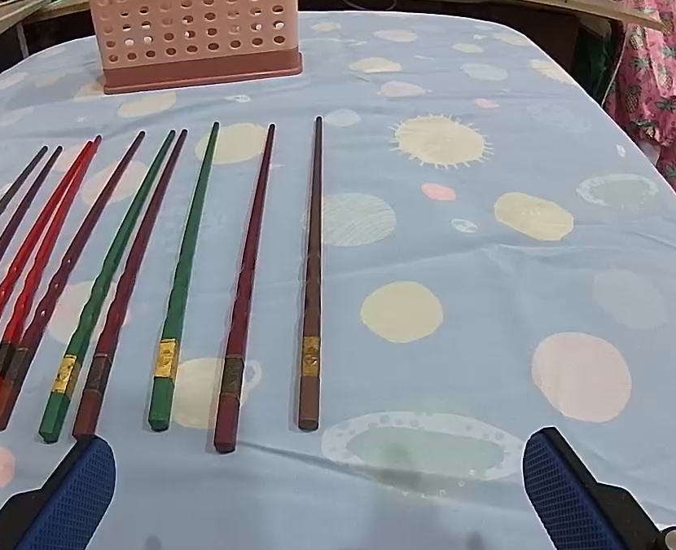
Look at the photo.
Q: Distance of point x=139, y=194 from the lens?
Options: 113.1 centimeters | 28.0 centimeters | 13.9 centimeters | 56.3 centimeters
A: 28.0 centimeters
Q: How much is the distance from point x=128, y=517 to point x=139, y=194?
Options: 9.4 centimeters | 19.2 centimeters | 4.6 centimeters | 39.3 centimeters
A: 19.2 centimeters
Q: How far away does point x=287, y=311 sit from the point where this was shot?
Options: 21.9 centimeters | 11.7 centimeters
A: 21.9 centimeters
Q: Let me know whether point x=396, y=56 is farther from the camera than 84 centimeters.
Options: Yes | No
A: No
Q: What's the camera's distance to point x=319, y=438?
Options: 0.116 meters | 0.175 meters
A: 0.175 meters
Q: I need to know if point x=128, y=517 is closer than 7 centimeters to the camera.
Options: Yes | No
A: No
